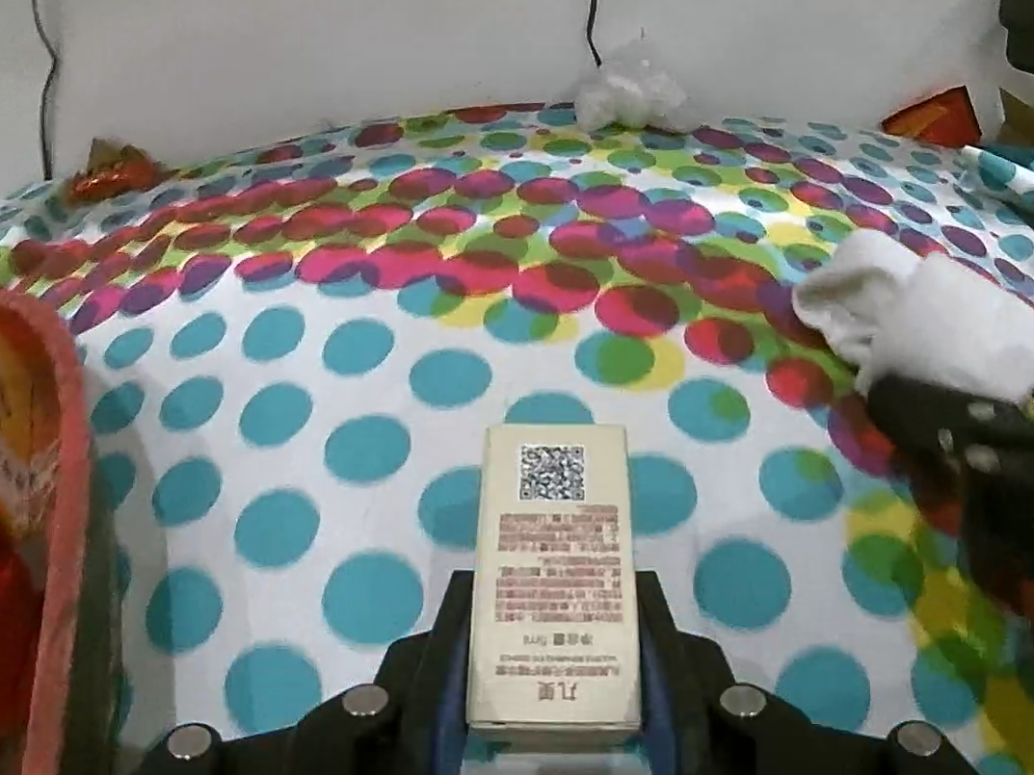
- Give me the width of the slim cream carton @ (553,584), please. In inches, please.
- Somewhere near 1.1 in.
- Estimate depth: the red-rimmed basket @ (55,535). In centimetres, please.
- Looks like 9.2 cm.
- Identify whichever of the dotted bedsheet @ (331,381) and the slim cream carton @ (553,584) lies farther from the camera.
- The dotted bedsheet, it's more distant.
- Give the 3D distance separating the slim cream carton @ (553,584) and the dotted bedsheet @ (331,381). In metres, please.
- That's roughly 0.108 m.
